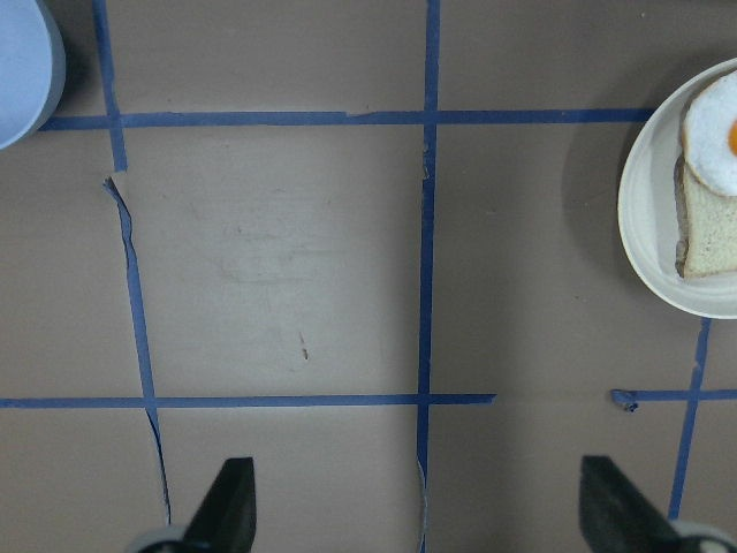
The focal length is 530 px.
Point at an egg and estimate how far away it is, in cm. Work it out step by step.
Position in the image: (709, 123)
Opposite edges: (709, 86), (709, 187)
Span in pixels = 187 − 86 = 101 px
Actual span ≈ 7.1 cm
Distance from the camera = focal length × actual span ÷ span in pixels = 530 × 7.1 ÷ 101 = 37.3 cm
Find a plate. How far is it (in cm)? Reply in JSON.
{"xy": [648, 224], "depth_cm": 41.9}
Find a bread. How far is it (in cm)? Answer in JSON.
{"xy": [707, 213], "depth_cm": 40.6}
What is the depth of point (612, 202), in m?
0.424
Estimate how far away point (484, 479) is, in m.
0.492
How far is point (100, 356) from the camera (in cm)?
45.5
